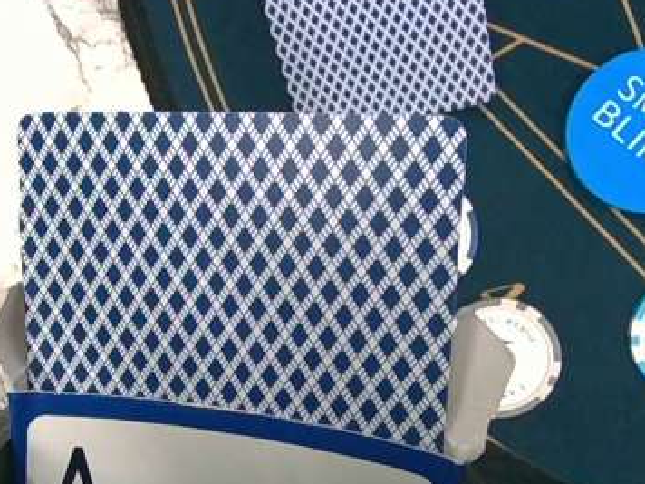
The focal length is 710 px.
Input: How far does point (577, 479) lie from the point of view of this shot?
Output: roughly 23.7 cm
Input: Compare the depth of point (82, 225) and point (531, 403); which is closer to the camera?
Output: point (82, 225)
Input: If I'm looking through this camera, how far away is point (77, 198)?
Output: roughly 9.6 cm
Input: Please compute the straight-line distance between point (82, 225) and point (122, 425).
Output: roughly 2.9 cm
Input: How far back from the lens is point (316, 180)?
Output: roughly 9.1 cm
